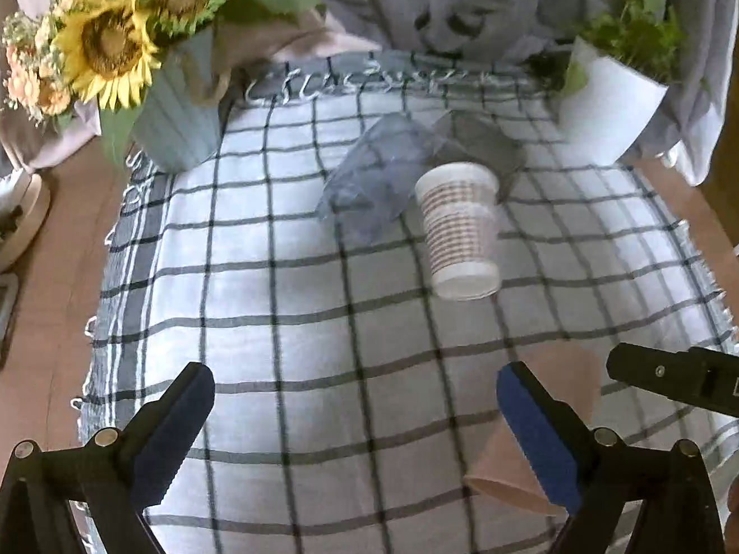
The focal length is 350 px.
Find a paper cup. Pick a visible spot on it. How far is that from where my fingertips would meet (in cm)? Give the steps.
Where the fingertips would meet: at (353, 355), depth ≈ 13.1 cm
Paper cup: at (457, 195), depth ≈ 25.0 cm
Forward = object depth - fingertip depth = 25.0 - 13.1 = 11.9 cm
Right of the fingertips ≈ 7.8 cm
Down from the fingertips ≈ -8.8 cm
Straight-line distance = √(forward² + right² + down²) = √(11.9² + 7.8² + (-8.8)²) = 16.7 cm
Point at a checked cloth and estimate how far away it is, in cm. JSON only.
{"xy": [319, 494], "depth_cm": 19.3}
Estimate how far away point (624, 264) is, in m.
0.28
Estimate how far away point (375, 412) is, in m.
0.23
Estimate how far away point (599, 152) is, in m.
0.36
